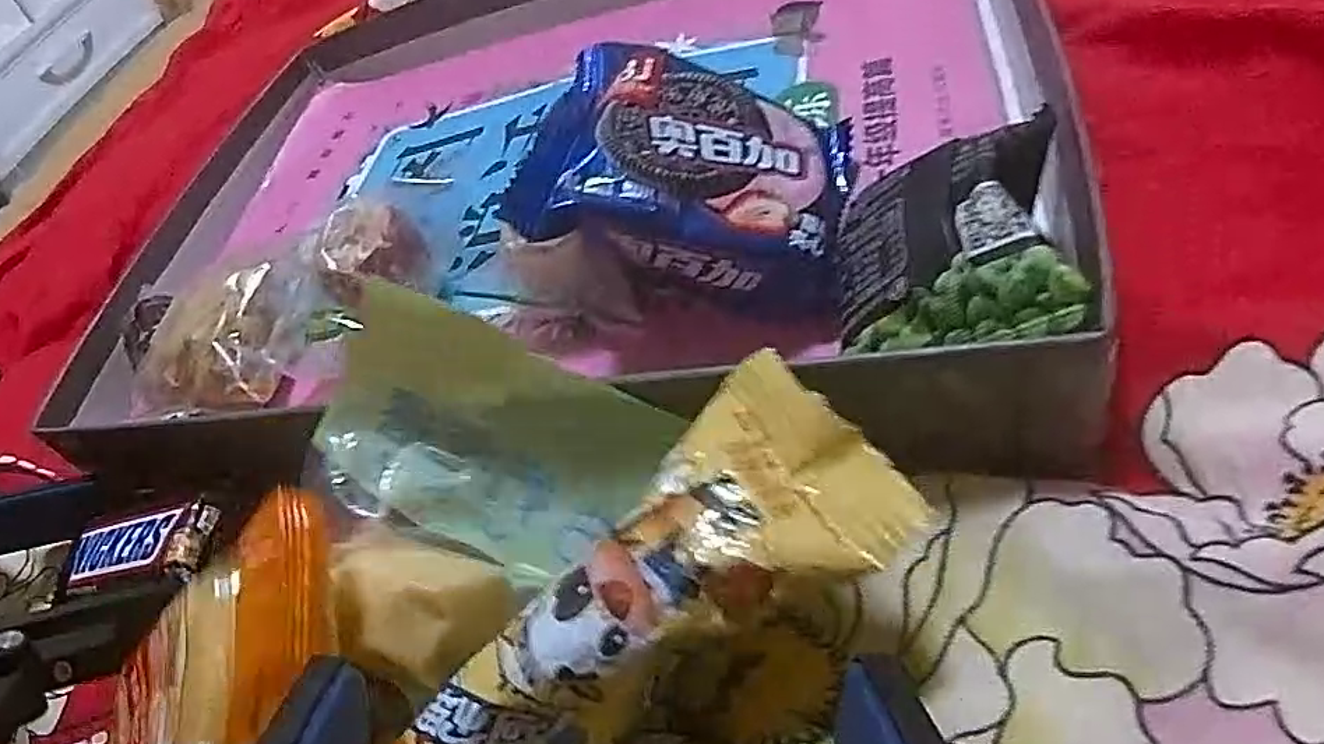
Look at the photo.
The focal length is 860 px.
**Project the centers of the pale green packet near (503,454) and the black pea packet near (907,233) onto the image's horizontal axis. Which end of the resulting interval, right or left, comes from the pale green packet near (503,454)?
A. right B. left**
B. left

**If you slide a card upward over the picture from the bottom, which of the pale green packet near (503,454) or the black pea packet near (907,233) disappears sooner?
A. the pale green packet B. the black pea packet**
A. the pale green packet

**Does nudging the blue Oreo packet near (704,183) toward the left edge of the picture mean closing in on the black pea packet near (907,233) sideways?
A. no B. yes**
A. no

**If someone pokes the left side of the pale green packet near (503,454) from the camera's perspective, does it slide closer or farther with respect to the blue Oreo packet near (704,183)?
A. closer B. farther**
A. closer

